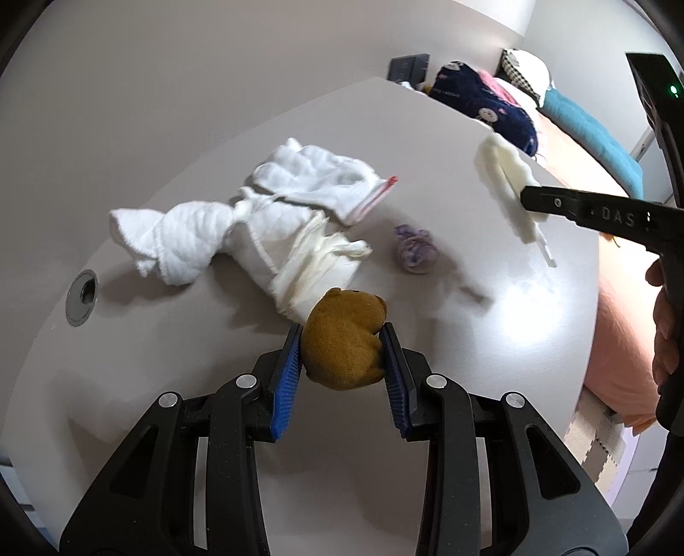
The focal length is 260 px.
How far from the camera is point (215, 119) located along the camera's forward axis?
0.813ft

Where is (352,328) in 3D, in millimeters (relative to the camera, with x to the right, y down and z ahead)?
(3, 22, 105)

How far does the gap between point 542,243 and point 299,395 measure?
0.215 metres

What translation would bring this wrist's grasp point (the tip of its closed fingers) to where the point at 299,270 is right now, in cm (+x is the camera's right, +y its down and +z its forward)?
(-2.9, -3.7, 4.0)

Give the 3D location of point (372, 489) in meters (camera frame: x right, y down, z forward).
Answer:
(0.020, 0.150, 0.136)

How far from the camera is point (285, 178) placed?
0.787 ft

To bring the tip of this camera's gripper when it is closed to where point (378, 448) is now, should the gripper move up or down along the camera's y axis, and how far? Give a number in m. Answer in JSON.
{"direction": "down", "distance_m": 0.086}

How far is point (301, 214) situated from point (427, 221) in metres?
0.121

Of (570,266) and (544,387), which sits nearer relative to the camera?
(544,387)

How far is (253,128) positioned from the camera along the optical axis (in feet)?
0.988

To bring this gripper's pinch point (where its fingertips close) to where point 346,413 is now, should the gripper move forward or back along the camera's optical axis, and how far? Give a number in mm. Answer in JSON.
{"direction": "forward", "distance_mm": 32}

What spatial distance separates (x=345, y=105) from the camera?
0.342 metres

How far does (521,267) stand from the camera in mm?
229

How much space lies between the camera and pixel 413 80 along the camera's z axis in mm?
496

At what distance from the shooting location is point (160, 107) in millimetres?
179

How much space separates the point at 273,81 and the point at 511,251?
1.163 feet

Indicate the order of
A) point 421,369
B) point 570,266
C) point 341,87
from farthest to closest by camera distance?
1. point 341,87
2. point 570,266
3. point 421,369

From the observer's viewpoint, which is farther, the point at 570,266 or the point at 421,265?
the point at 570,266

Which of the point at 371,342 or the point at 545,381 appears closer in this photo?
the point at 371,342

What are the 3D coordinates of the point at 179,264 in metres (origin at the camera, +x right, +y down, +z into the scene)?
(-0.120, -0.006, 0.165)

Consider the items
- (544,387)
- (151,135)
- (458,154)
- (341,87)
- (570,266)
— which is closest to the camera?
(544,387)

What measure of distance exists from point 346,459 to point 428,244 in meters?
0.178

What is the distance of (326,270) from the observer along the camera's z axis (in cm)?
17.1

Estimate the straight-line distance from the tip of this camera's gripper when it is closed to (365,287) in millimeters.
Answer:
82

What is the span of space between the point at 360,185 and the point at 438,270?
10.6cm

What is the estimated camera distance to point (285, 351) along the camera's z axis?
9.3cm

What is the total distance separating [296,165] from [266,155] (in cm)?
6.0
